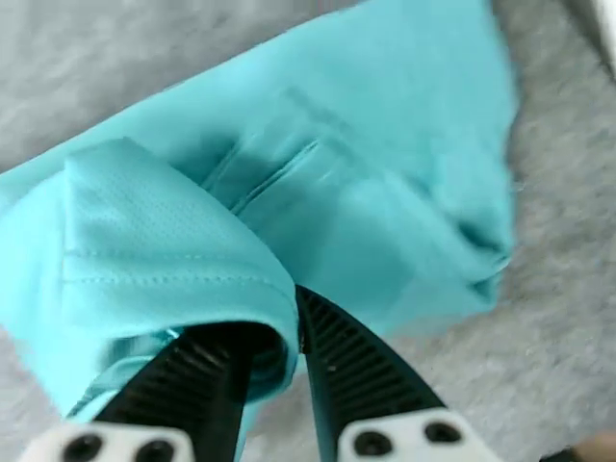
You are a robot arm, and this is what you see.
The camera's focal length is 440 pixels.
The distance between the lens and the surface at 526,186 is 17.3 cm.
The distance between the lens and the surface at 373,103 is 17.1 cm.
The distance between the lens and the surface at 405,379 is 9.2 cm.
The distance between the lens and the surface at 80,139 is 16.2 cm.
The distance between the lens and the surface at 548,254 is 18.3 cm.
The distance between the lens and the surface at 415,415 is 8.1 cm.
